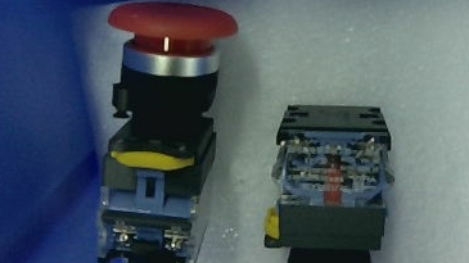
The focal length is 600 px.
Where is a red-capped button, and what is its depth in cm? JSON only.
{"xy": [174, 28], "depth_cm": 17.4}
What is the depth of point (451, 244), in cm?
22.0
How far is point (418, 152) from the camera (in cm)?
21.4
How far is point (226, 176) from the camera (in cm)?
21.4
